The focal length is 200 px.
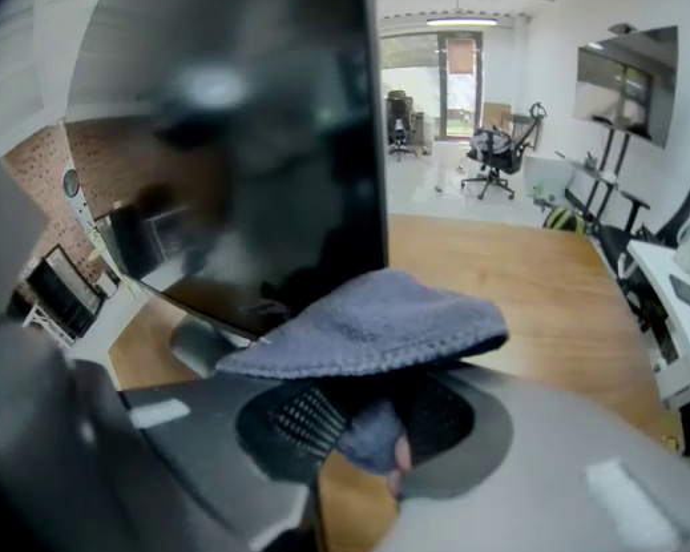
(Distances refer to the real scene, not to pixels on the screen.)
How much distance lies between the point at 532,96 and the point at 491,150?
2.575 meters

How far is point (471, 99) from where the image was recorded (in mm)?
2829

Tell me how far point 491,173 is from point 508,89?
9.587 ft

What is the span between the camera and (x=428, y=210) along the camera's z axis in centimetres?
174.6

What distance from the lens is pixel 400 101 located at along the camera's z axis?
2332mm

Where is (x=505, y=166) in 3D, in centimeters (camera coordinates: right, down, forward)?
(157.7, -107.2, 142.2)

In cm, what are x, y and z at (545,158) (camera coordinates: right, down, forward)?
(214.4, -124.1, 129.0)

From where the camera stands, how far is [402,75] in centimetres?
313.3

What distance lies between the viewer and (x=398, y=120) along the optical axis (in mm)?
2558

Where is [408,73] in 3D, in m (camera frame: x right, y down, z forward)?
(1.272, -4.544, 3.052)

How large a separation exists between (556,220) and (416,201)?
4.313 feet

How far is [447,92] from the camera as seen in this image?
2990 mm

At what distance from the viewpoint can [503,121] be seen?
258.6 centimetres

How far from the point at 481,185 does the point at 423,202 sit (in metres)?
0.822

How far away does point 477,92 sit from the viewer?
103.40 inches

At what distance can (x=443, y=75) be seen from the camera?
9.026 ft

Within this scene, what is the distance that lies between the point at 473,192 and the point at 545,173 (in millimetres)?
911
